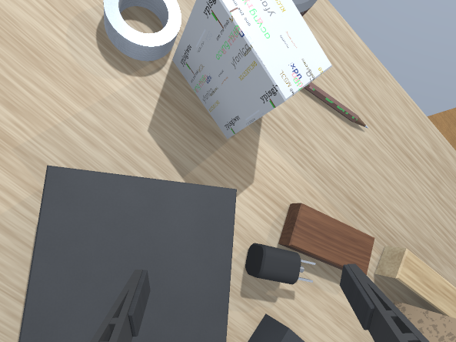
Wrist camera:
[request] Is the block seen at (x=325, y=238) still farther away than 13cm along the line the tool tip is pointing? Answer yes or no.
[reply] no
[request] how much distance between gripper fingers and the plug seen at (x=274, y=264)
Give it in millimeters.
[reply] The separation between the fingertips and the plug seen at (x=274, y=264) measures 83mm.
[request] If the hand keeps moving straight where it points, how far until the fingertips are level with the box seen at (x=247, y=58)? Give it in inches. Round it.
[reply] The approach-axis offset between the TCP and the box seen at (x=247, y=58) is 3in.
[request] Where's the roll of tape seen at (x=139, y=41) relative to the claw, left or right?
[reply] Relative to the gripper, the roll of tape seen at (x=139, y=41) is on the left.
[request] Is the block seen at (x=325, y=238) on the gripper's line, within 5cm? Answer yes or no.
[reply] no
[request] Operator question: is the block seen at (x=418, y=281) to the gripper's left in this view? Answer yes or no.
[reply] no
